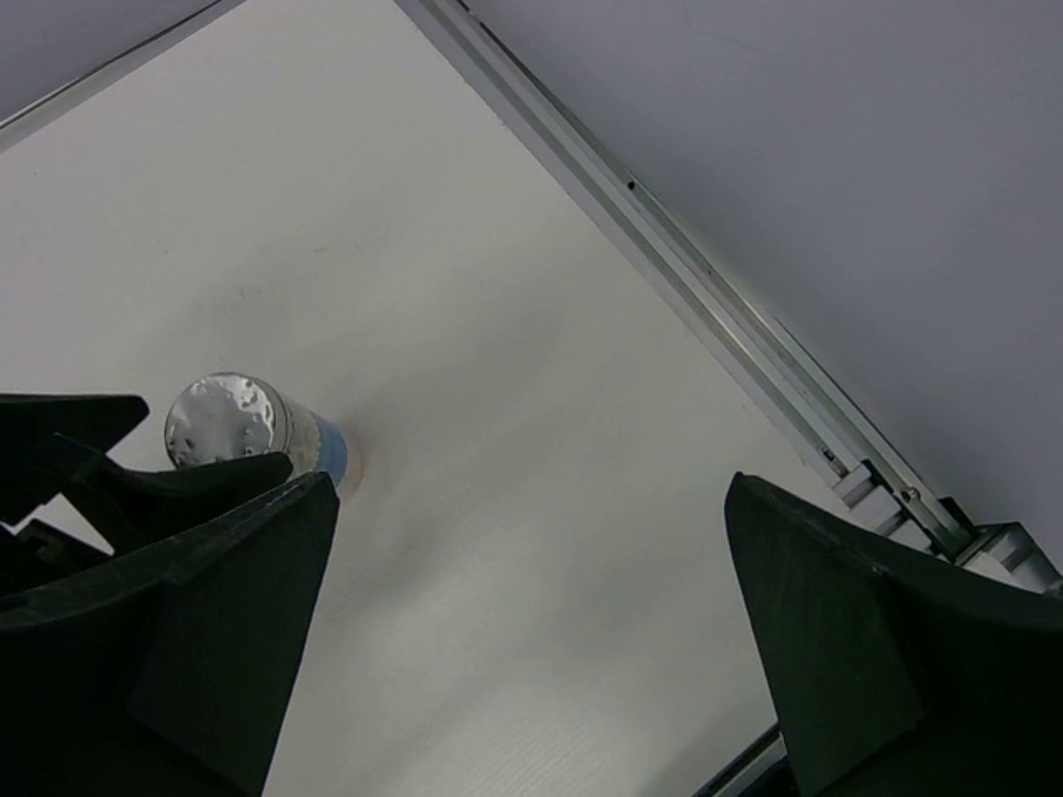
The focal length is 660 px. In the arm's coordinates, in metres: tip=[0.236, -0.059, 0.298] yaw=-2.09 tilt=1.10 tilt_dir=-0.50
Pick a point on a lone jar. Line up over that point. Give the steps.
Lone jar: at (225, 420)
Going straight down, the gripper lands at: (544, 534)
Error right in the picture: about -0.151 m
Error up in the picture: about 0.048 m
Picture right, in the arm's axes = (cos(yaw), sin(yaw)) = (cos(-2.09), sin(-2.09)) = (-0.496, -0.868)
Picture up, in the arm's axes = (-sin(yaw), cos(yaw)) = (0.868, -0.496)
Move = error right * picture right + error up * picture up = -0.151 * (-0.496, -0.868) + 0.048 * (0.868, -0.496) = (0.117, 0.107) m
New position = tip + move = (0.236, -0.059) + (0.117, 0.107) = (0.353, 0.048) m
Length of the move = sqrt(0.117^2 + 0.107^2) = 0.159 m
Lined up before the move (within 0.02 m)? 0.159 >= 0.02, so no
